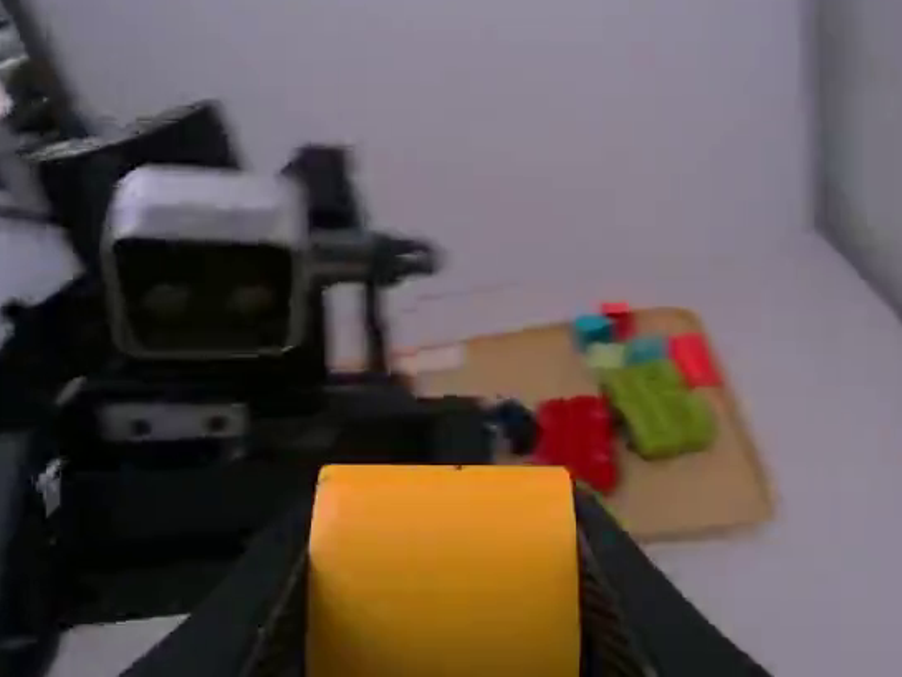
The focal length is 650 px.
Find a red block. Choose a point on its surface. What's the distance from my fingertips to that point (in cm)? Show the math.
Where the fingertips would meet: at (450, 525), depth ≈ 9.5 cm
Red block: at (576, 444), depth ≈ 48.1 cm
Ahead = object depth - fingertip depth = 48.1 - 9.5 = 38.6 cm
Right of the fingertips ≈ 9.6 cm
Down from the fingertips ≈ 8.1 cm
Distance = √(ahead² + right² + down²) = √(38.6² + 9.6² + 8.1²) = 40.6 cm
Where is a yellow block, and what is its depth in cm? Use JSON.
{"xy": [444, 571], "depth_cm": 7.5}
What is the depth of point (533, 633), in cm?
7.5
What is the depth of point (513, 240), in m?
0.769
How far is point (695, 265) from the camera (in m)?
0.716
